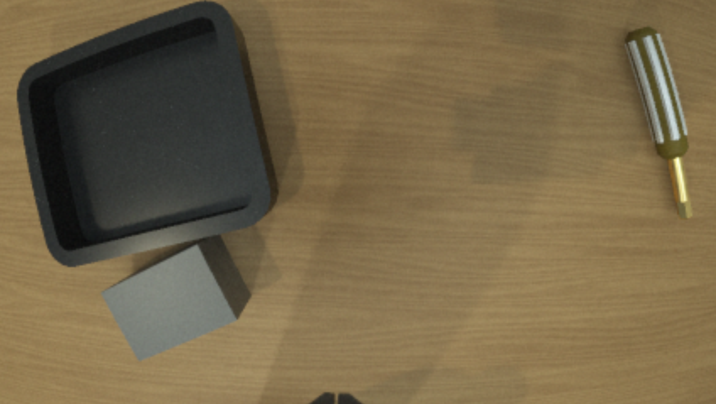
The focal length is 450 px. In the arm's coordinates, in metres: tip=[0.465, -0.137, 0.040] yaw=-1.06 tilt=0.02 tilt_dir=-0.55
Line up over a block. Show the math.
Block: at (178, 298)
Where the gripper would land: (335, 260)
Offset right in the image ≈ -0.063 m
Offset up in the image ≈ -0.010 m
Image right, in the arm's axes = (cos(yaw), sin(yaw)) = (cos(-1.06), sin(-1.06)) = (0.489, -0.872)
Image up, in the arm's axes = (-sin(yaw), cos(yaw)) = (0.872, 0.489)
Move = offset right × image right + offset up × image up = -0.063 × (0.489, -0.872) + (-0.010) × (0.872, 0.489) = (-0.040, 0.050) m
New position = tip + move = (0.465, -0.137) + (-0.040, 0.050) = (0.425, -0.087) m
Distance to move = √((-0.040)² + 0.050²) = 0.064 m
Lined up before moving (within 0.02 m)? 0.064 ≥ 0.02, so no
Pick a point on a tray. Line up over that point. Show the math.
Tray: at (146, 137)
Where the gripper would land: (335, 260)
Offset right in the image ≈ -0.088 m
Offset up in the image ≈ 0.056 m
Image right, in the arm's axes = (cos(yaw), sin(yaw)) = (cos(-1.06), sin(-1.06)) = (0.489, -0.872)
Image up, in the arm's axes = (-sin(yaw), cos(yaw)) = (0.872, 0.489)
Move = offset right × image right + offset up × image up = -0.088 × (0.489, -0.872) + 0.056 × (0.872, 0.489) = (0.006, 0.104) m
New position = tip + move = (0.465, -0.137) + (0.006, 0.104) = (0.471, -0.033) m
Distance to move = √(0.006² + 0.104²) = 0.104 m
Lined up before moving (within 0.02 m)? 0.104 ≥ 0.02, so no
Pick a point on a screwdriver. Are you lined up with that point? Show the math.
Screwdriver: at (661, 109)
Where the gripper would land: (335, 260)
Offset right in the image ≈ 0.160 m
Offset up in the image ≈ 0.077 m
Image right, in the arm's axes = (cos(yaw), sin(yaw)) = (cos(-1.06), sin(-1.06)) = (0.489, -0.872)
Image up, in the arm's axes = (-sin(yaw), cos(yaw)) = (0.872, 0.489)
Move = offset right × image right + offset up × image up = 0.160 × (0.489, -0.872) + 0.077 × (0.872, 0.489) = (0.145, -0.102) m
New position = tip + move = (0.465, -0.137) + (0.145, -0.102) = (0.610, -0.239) m
Distance to move = √(0.145² + (-0.102)²) = 0.177 m
Lined up (within 0.02 m)? 0.177 ≥ 0.02, so no
